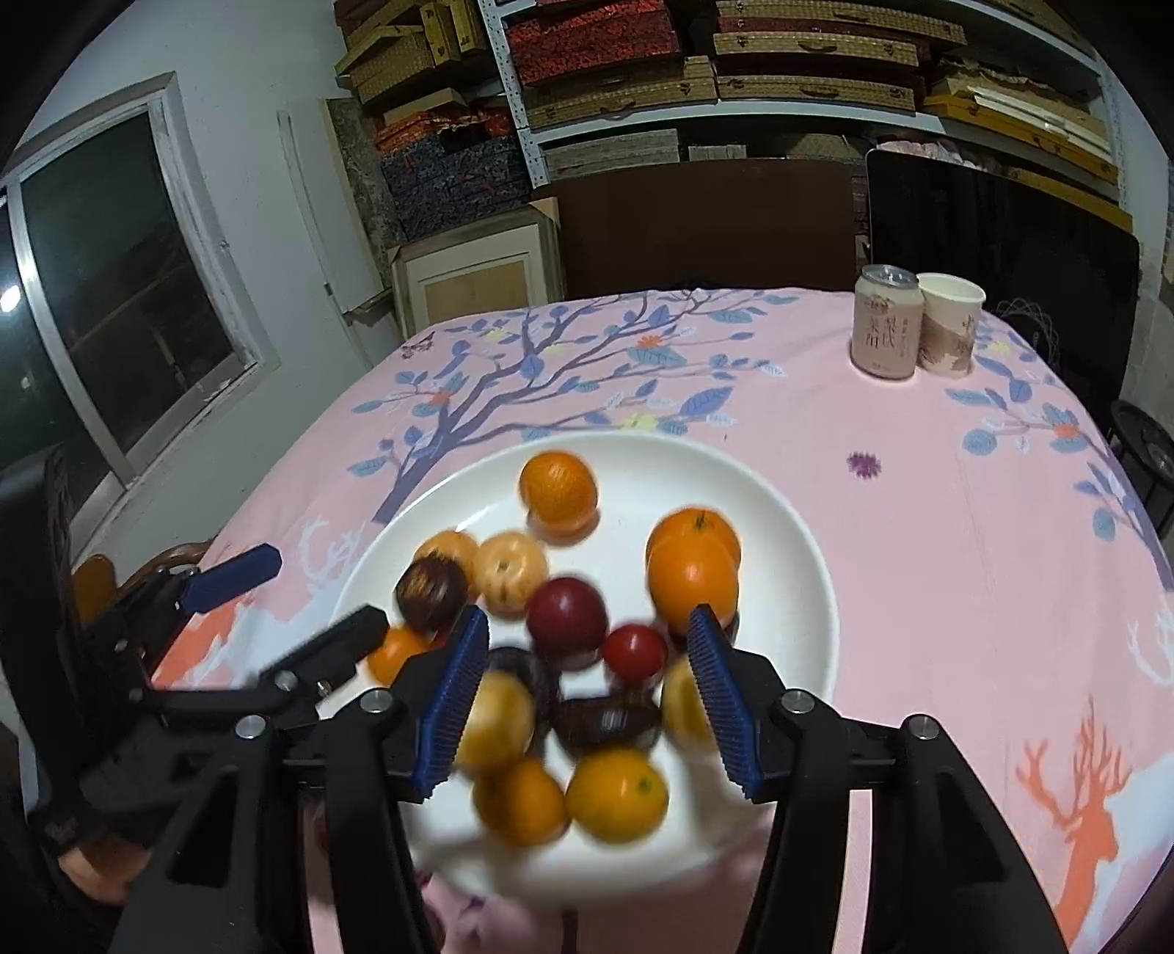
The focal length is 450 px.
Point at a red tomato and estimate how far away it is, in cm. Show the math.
Position in the image: (633, 647)
Opposite edges: (612, 673), (660, 635)
Apparent size = sqrt((660 - 612)^2 + (673 - 635)^2) = 61 px
Actual size ≈ 2.5 cm
Depth = focal length * actual size / apparent size = 450 * 2.5 / 61 = 18.4 cm
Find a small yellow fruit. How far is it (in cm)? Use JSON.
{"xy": [617, 796], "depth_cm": 12.7}
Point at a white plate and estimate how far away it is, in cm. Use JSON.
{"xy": [646, 475], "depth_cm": 27.1}
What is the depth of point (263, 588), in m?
0.290
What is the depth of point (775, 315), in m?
0.433
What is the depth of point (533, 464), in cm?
25.1
